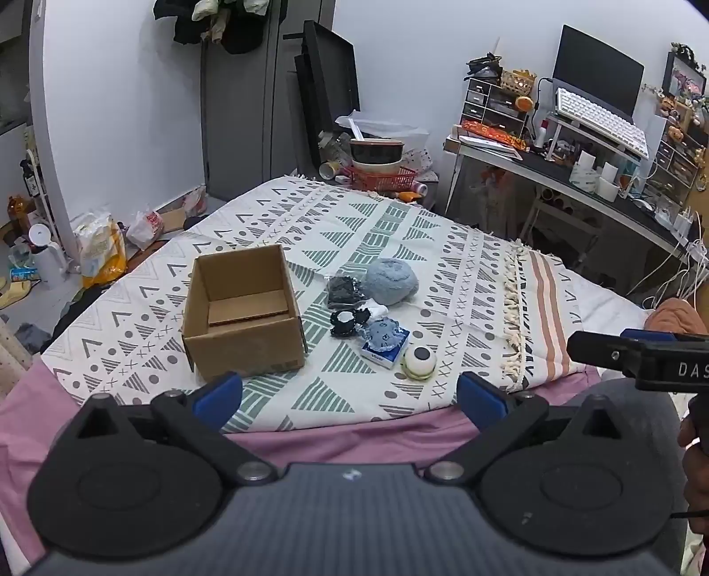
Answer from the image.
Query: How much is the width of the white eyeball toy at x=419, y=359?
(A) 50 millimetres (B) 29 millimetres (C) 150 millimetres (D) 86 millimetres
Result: A
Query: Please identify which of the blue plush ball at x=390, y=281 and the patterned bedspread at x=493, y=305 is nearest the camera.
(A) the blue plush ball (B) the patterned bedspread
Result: A
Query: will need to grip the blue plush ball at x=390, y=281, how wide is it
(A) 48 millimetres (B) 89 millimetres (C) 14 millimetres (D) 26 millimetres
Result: B
